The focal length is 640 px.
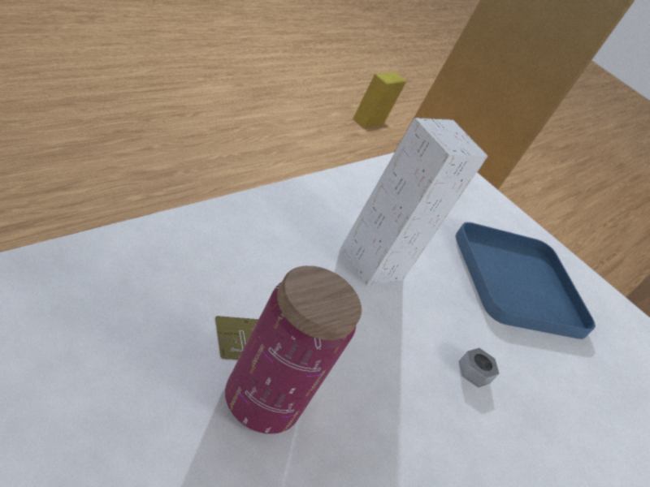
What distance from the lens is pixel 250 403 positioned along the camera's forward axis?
21.92 inches

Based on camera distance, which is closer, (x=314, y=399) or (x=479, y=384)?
(x=314, y=399)

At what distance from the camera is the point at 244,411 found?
56.6 centimetres

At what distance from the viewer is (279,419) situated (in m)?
0.563

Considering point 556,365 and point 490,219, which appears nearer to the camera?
point 556,365

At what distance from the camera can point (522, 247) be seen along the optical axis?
1016 mm

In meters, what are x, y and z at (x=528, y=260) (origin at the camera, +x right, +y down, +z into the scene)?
(0.316, 0.027, 0.991)

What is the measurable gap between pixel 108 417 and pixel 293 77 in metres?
2.215

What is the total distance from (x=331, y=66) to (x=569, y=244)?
4.139 ft

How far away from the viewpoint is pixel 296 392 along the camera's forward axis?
53.9 centimetres

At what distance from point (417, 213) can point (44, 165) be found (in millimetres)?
1248

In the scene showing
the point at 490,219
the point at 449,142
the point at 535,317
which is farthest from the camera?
the point at 490,219

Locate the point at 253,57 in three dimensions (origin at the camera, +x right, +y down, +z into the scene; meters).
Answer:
(-0.287, -0.754, 2.583)

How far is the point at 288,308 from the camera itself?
495 mm

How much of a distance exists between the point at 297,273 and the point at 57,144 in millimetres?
1420

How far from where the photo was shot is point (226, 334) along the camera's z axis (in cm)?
65.0

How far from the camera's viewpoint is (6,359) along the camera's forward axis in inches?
21.14

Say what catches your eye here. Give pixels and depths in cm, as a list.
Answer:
- tray [522, 282]: 94.0 cm
- nut [478, 367]: 73.6 cm
- jar [292, 348]: 50.5 cm
- box [412, 200]: 72.0 cm
